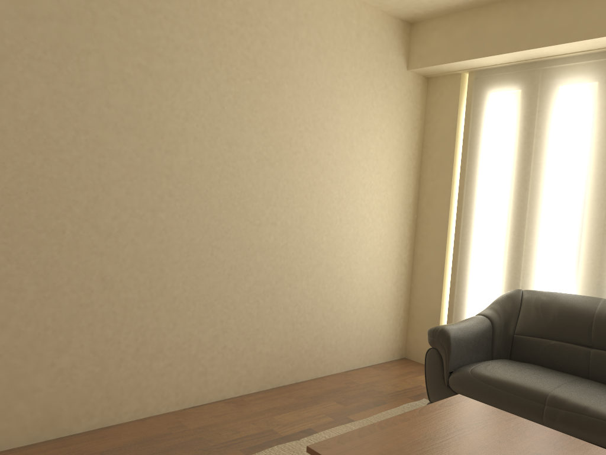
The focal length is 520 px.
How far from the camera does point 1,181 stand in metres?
2.63

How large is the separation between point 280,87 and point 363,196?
1.19 m

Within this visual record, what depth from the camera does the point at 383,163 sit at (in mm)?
4493

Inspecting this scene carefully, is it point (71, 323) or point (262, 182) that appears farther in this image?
point (262, 182)

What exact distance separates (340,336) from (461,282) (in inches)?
44.7

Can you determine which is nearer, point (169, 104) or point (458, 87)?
point (169, 104)

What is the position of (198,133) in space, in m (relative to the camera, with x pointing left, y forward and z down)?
(0.66, 3.32, -0.59)

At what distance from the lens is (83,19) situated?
282cm

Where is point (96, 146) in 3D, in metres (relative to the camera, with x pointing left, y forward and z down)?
(1.15, 2.92, -0.45)

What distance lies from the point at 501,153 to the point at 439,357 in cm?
179

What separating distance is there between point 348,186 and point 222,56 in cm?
146

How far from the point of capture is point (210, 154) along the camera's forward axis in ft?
11.1

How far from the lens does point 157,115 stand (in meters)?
3.14

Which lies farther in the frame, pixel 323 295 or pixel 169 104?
pixel 323 295

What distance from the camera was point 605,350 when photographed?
127 inches

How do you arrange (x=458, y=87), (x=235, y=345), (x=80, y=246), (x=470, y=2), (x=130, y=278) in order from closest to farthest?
(x=80, y=246) → (x=130, y=278) → (x=235, y=345) → (x=470, y=2) → (x=458, y=87)

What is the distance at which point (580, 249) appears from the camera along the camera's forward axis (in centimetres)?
375

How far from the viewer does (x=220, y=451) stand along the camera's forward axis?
2.91 metres

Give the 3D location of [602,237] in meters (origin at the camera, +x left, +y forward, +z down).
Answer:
(-2.08, 3.64, 0.07)

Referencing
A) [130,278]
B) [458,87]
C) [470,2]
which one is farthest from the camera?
[458,87]

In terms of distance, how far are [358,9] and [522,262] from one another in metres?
2.36

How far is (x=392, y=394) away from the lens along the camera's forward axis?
3.95 m

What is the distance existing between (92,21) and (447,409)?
2.71m
